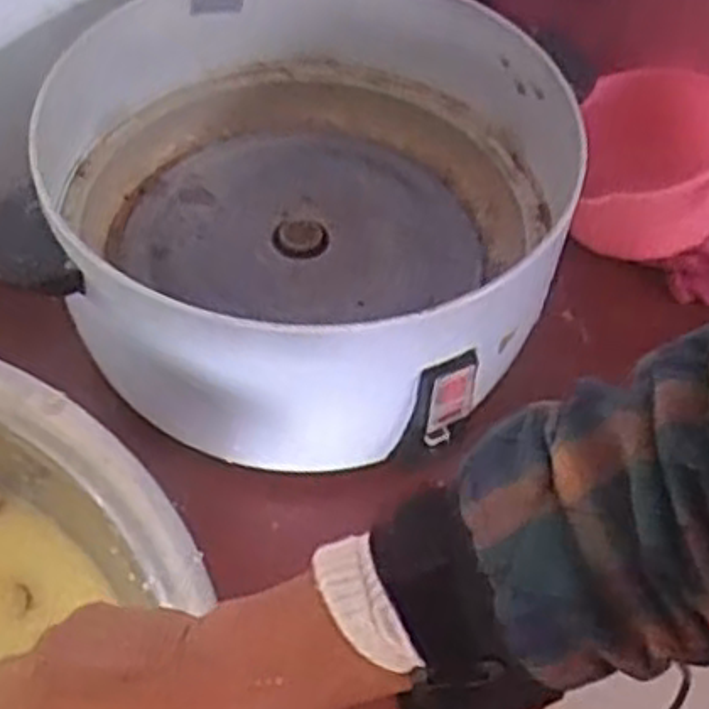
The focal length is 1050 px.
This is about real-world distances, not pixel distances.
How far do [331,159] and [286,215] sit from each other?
0.09 m

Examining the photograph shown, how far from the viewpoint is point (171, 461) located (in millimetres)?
817

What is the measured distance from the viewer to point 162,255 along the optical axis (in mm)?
873

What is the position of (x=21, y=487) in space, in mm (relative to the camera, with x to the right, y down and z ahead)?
(-228, 91, 703)

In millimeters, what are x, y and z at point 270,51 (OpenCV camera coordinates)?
(-77, -280, 966)

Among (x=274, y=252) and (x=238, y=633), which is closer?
(x=238, y=633)

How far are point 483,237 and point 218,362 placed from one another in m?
0.33

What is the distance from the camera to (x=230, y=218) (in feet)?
2.96

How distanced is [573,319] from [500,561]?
0.63 m

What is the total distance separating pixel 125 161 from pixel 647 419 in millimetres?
728

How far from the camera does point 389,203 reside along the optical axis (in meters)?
0.92

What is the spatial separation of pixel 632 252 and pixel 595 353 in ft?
0.33

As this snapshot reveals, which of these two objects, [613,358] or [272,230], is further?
[613,358]

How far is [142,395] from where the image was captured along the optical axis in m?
0.80

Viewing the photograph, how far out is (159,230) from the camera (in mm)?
888

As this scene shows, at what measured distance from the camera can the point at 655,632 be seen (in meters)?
0.37

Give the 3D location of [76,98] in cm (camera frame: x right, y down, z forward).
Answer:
(-26.3, -24.2, 97.5)

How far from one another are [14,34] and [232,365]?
0.41m

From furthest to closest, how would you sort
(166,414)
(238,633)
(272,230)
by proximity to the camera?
(272,230), (166,414), (238,633)

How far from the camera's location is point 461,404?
2.447 feet

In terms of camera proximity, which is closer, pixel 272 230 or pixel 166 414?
pixel 166 414

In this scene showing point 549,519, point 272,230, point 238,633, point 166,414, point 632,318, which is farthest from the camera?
point 632,318

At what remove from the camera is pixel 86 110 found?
38.65 inches
